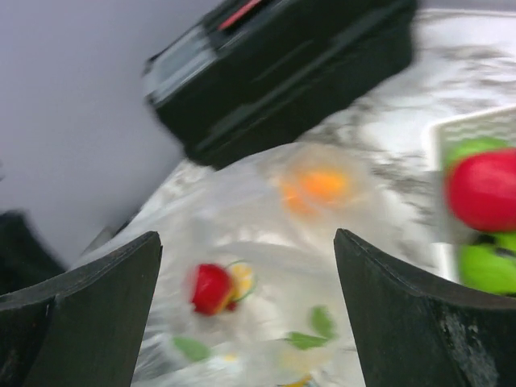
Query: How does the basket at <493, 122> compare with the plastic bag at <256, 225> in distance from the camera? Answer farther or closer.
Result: Closer
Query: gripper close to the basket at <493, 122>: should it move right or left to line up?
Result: Right
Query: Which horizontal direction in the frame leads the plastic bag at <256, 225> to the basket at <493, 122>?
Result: Right
